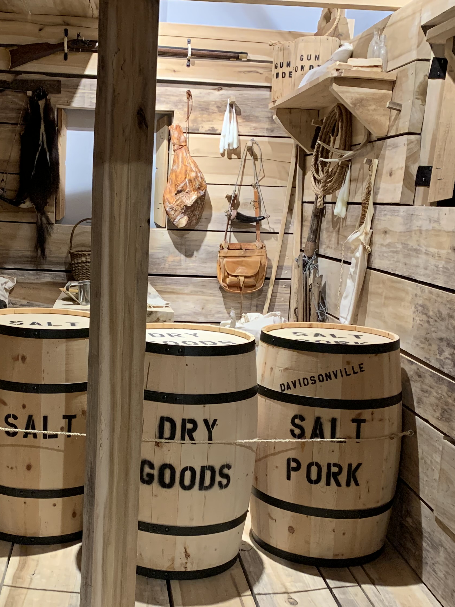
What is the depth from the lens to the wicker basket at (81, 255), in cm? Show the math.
Edge pixels: (80, 220), (80, 281)
Real size parallel to the image plane ≈ 35.2 cm
Apparent size = 281 − 220 = 61 px
Focal length ≈ 770 px
Depth = focal length × real size / apparent size = 770 × 35.2 / 61 = 444.3 cm
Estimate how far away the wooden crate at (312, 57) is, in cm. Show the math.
Edge pixels: (289, 91), (339, 42)
Real size parallel to the image plane ≈ 34.8 cm
Apparent size = √((339 − 289)² + (91 − 42)²) = 70 px
Depth = focal length × real size / apparent size = 770 × 34.8 / 70 = 382.8 cm
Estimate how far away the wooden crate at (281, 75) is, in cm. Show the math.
Edge pixels: (284, 41), (281, 98)
Real size parallel to the image plane ≈ 29.3 cm
Apparent size = √((284 − 281)² + (98 − 41)²) = 57 px
Depth = focal length × real size / apparent size = 770 × 29.3 / 57 = 395.8 cm
